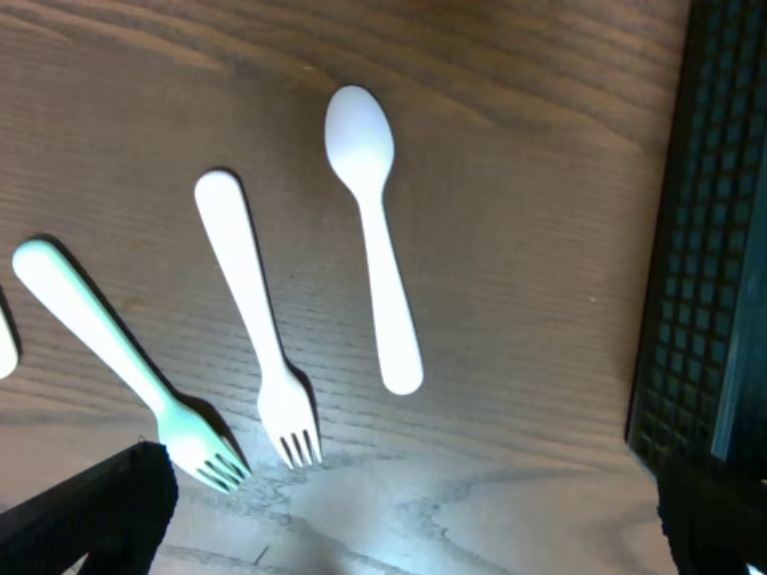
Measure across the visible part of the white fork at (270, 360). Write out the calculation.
Actual size ≈ 15.9 cm
Edges: (215, 172), (301, 464)
Size in the image = √((301 − 215)² + (464 − 172)²) = 304 px
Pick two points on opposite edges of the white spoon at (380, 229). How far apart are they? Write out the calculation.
Actual size ≈ 16.0 cm
Edges: (345, 86), (419, 386)
Size in the image = √((419 − 345)² + (386 − 86)²) = 309 px
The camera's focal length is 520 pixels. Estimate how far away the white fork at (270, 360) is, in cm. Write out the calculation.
Distance = focal length × actual size / size in the image = 520 × 15.9 / 304 = 27.2 cm
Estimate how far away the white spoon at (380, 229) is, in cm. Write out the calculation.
Distance = focal length × actual size / size in the image = 520 × 16.0 / 309 = 26.9 cm
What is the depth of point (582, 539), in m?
0.305
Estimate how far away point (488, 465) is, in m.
0.293
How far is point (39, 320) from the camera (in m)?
0.257
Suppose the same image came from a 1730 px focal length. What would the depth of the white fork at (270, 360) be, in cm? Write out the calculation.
Distance = focal length × actual size / size in the image = 1730 × 15.9 / 304 = 90.5 cm
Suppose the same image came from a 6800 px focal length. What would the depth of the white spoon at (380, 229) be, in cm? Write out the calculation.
Distance = focal length × actual size / size in the image = 6800 × 16.0 / 309 = 352.1 cm
